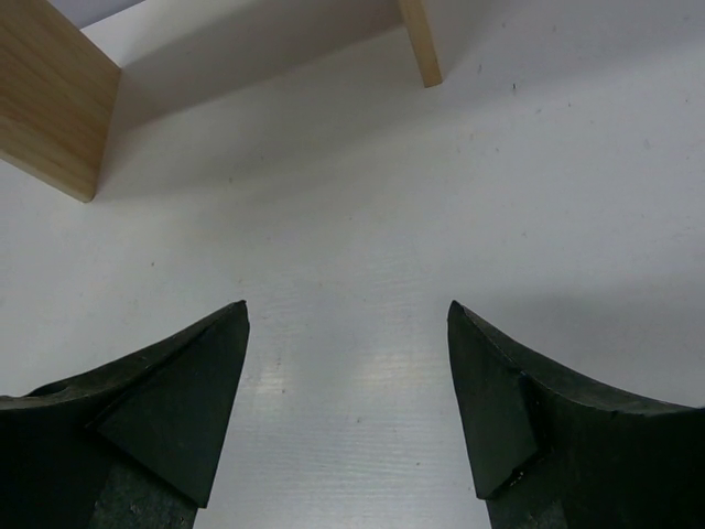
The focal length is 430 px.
<question>does the surface at x=101, y=136 exceed 10 in in distance from the camera
(Y/N)</question>
<answer>Y.</answer>
<question>More than 5 in between the camera and the surface at x=523, y=339? (Y/N)</question>
<answer>Y.</answer>
<question>Could you estimate how far the surface at x=653, y=212 is from the camera, in inches? Just the number.</question>
<answer>10</answer>
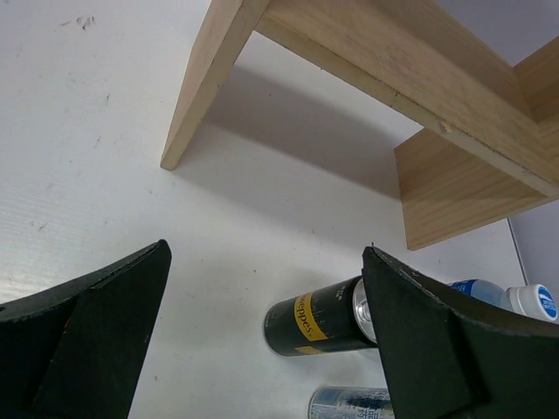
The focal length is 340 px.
<question>does the surface at x=355, y=98 exceed 10 in in distance from the camera
(Y/N)</question>
<answer>Y.</answer>
<question>More than 20 in between the camera and the surface at x=346, y=19? (Y/N)</question>
<answer>N.</answer>
<question>Could you estimate how far the surface at x=177, y=243 is from the camera, in inches? Just the number.</question>
<answer>14</answer>
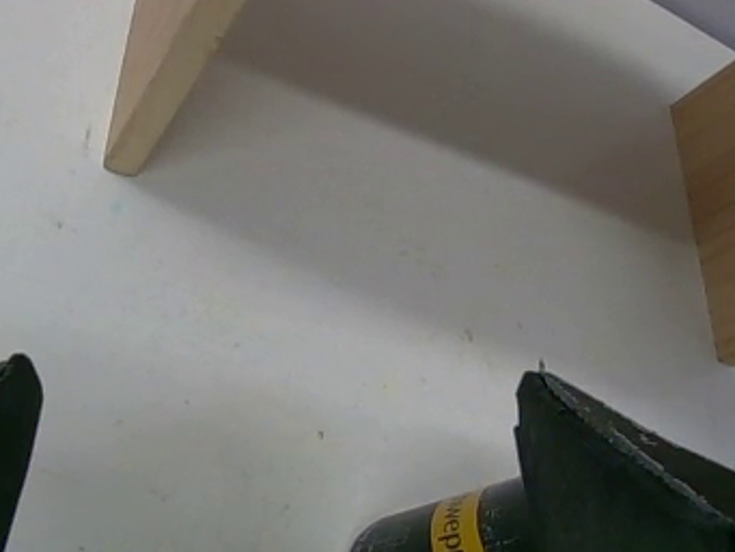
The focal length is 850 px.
<question>does the surface at x=613, y=136 exceed 15 in in distance from the camera
(Y/N)</question>
<answer>Y.</answer>
<question>More than 7 in between the camera and the surface at x=11, y=65? (Y/N)</question>
<answer>Y.</answer>
<question>Could you estimate how far the surface at x=367, y=460 is from the camera, in inches? Just the number.</question>
<answer>14</answer>
